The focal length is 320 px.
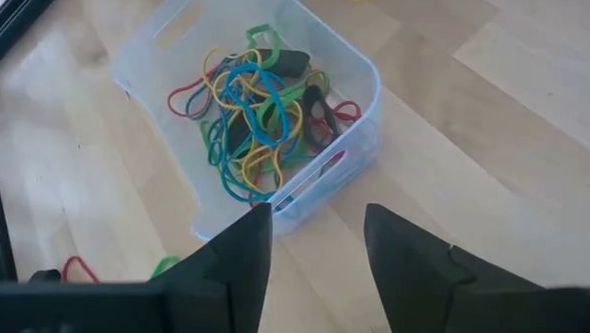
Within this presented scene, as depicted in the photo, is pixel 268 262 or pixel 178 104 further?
pixel 178 104

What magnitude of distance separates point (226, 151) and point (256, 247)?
0.623 ft

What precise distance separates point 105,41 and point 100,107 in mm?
104

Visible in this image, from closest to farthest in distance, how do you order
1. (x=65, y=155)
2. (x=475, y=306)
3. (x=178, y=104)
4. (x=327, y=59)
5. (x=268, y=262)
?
(x=475, y=306), (x=268, y=262), (x=327, y=59), (x=178, y=104), (x=65, y=155)

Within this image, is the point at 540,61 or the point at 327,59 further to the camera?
the point at 327,59

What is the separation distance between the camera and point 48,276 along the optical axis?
1.040 feet

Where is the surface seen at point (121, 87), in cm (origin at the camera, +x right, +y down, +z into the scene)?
(-20.5, -9.3, 37.8)

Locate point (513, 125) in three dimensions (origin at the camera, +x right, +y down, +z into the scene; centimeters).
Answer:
(14.2, -2.7, 21.2)

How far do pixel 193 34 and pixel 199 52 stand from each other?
0.100ft

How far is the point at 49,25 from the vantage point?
49.6 cm

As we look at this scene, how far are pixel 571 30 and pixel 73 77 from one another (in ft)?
1.724

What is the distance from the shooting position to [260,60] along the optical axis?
0.851 ft

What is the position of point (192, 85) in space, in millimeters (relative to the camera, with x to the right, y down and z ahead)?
(-104, -81, 325)

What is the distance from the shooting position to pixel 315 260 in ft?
0.765

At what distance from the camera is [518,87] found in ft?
0.714

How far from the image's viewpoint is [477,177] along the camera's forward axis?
21.1 centimetres

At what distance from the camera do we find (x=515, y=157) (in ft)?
0.676

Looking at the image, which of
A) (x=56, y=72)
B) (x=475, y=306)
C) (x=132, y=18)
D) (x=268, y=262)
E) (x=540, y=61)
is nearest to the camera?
(x=475, y=306)

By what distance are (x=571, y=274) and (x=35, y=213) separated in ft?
1.638

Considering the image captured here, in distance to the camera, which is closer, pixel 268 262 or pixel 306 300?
pixel 268 262

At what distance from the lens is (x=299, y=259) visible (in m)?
0.238

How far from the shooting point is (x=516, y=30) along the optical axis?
0.752 ft

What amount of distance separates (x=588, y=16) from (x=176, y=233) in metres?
0.345
